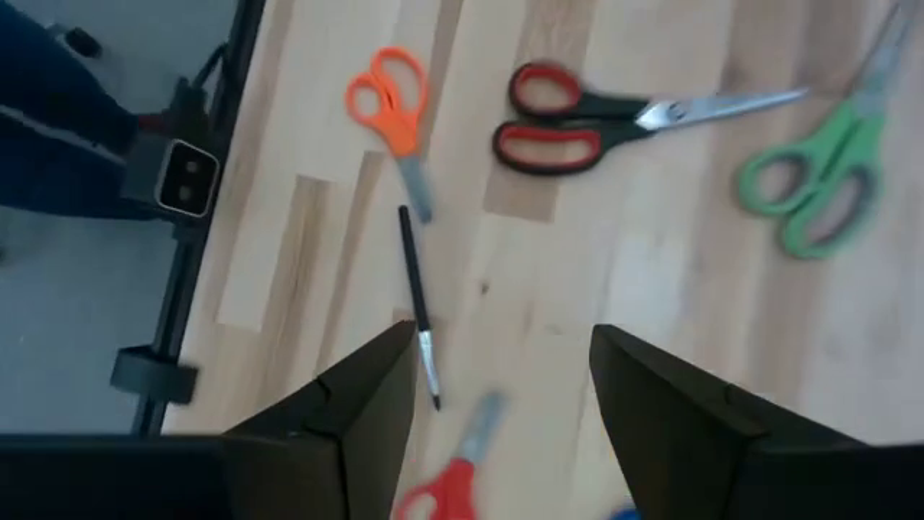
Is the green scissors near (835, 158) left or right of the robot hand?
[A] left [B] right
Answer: [B]
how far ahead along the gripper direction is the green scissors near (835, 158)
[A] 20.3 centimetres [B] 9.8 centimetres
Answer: [A]
